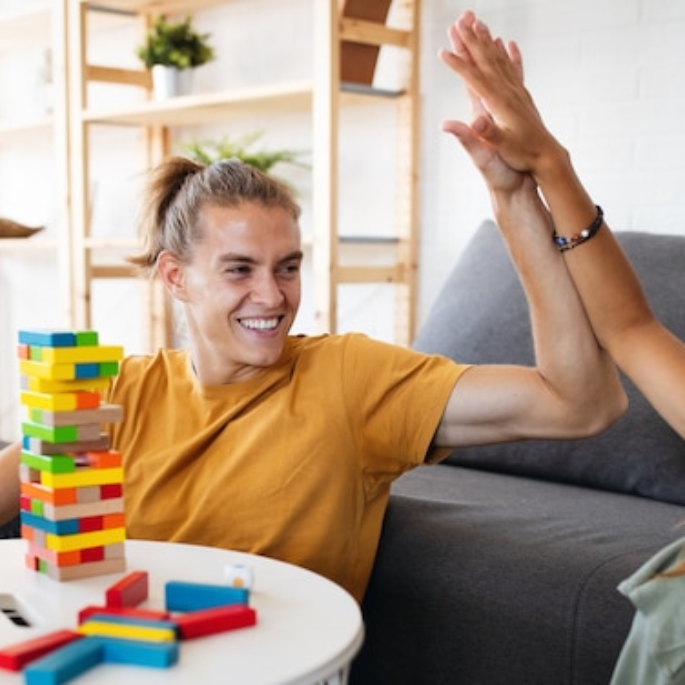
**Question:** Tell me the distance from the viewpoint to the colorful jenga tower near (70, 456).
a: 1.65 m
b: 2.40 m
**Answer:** a: 1.65 m

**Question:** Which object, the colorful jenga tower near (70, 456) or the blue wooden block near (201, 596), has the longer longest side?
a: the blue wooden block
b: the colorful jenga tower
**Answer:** b: the colorful jenga tower

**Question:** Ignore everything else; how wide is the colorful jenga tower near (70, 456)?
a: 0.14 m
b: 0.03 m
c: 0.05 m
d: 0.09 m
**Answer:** d: 0.09 m

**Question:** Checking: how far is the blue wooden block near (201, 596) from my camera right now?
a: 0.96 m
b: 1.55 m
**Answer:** b: 1.55 m

